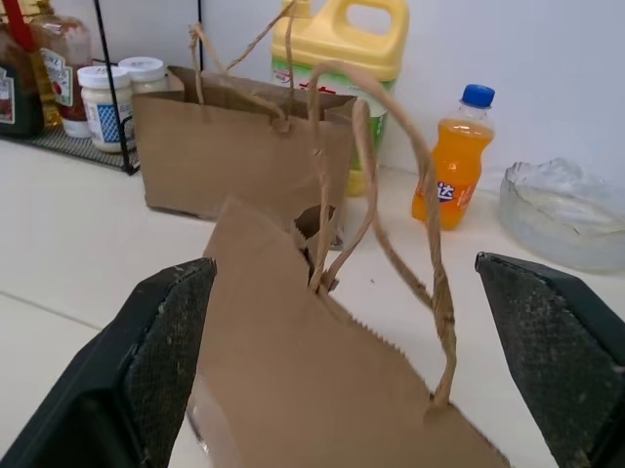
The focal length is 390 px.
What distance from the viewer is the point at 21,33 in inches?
18.42

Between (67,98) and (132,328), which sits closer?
(132,328)

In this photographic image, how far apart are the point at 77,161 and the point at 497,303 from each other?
0.533 m

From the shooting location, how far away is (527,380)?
0.261 ft

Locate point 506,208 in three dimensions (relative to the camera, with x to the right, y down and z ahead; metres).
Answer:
(0.239, -0.030, 0.462)

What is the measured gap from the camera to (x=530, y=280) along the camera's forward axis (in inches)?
3.14

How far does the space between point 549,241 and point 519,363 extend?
1.331 ft

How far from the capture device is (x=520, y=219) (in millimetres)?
440

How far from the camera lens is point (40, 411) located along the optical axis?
55 millimetres

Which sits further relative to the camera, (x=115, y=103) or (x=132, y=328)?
(x=115, y=103)

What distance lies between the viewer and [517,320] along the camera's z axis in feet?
0.277

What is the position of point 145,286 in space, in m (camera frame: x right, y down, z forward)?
(-0.033, 0.011, 0.077)

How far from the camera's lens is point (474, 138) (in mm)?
396

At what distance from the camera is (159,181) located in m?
0.395

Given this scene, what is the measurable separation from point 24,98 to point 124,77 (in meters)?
0.136

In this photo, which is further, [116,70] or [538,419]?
[116,70]

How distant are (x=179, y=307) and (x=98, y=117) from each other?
48.7 cm
